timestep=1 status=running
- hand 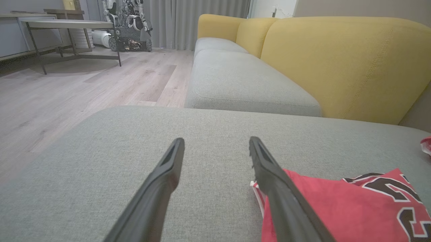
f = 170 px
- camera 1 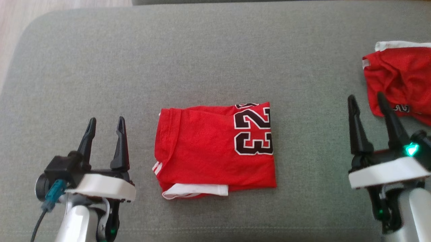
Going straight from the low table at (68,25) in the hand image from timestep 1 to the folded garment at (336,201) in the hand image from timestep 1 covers 218 centimeters.
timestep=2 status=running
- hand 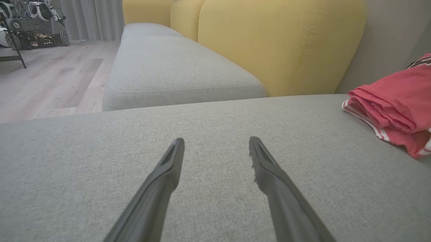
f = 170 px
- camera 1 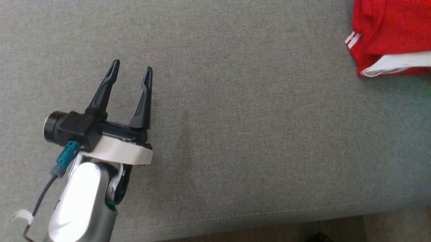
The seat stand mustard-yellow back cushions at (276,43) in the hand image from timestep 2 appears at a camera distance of 62 centimeters.
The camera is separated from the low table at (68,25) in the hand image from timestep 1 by 141 centimeters.
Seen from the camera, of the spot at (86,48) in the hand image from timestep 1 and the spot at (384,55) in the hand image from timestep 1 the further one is the spot at (86,48) in the hand image from timestep 1.
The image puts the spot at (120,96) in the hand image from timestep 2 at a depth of 45 centimeters.
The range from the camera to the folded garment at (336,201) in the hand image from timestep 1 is 18 centimeters.
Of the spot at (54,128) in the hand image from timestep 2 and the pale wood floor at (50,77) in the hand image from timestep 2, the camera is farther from the pale wood floor at (50,77) in the hand image from timestep 2.
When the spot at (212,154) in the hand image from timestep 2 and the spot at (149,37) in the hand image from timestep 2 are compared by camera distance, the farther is the spot at (149,37) in the hand image from timestep 2.
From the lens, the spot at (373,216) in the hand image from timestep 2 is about 16 centimeters away.
